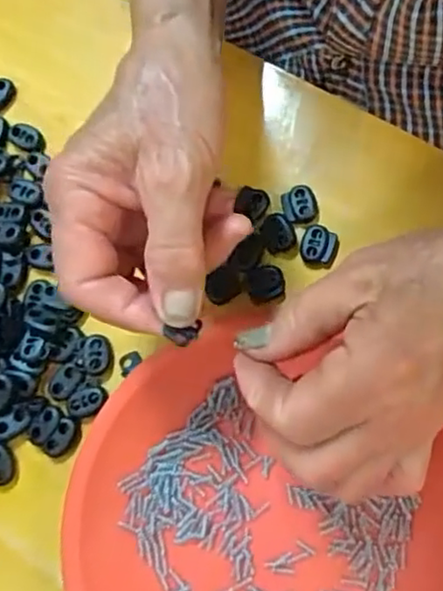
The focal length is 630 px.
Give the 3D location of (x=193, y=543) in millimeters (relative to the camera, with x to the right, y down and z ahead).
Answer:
(-11, 123, 330)

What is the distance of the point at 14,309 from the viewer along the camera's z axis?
365mm

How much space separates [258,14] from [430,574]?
1.067ft

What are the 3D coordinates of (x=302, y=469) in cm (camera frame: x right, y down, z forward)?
(3.4, 6.9, 25.5)

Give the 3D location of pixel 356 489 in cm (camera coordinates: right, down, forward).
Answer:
(5.6, 7.8, 25.7)

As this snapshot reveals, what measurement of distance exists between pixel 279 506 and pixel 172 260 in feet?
0.480

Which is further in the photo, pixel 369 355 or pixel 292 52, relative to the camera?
pixel 292 52

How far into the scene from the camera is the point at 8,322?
1.192 feet

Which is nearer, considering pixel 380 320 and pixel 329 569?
pixel 380 320

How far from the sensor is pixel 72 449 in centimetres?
35.5

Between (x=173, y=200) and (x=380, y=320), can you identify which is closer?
(x=380, y=320)

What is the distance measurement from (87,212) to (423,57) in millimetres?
181

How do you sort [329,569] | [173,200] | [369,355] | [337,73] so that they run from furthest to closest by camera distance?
1. [337,73]
2. [329,569]
3. [173,200]
4. [369,355]

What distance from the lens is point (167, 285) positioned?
260mm

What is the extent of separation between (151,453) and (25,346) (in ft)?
0.292

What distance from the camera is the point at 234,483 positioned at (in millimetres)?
330

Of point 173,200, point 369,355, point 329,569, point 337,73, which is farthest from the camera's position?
point 337,73

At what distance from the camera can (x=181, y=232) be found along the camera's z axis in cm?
25.2

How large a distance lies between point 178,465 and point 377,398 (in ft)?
0.497

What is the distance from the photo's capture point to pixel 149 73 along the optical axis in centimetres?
25.9

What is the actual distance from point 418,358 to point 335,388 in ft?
0.102

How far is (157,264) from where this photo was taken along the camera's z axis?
25.8 centimetres

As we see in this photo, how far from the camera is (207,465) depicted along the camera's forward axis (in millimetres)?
335
